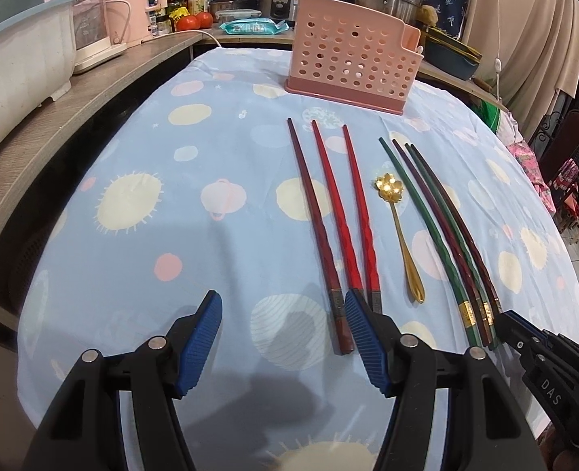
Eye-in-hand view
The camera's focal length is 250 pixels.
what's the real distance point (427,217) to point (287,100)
roughly 223 mm
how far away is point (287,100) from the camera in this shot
roughly 290 mm
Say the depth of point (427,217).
roughly 197 mm
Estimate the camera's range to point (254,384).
roughly 115 mm
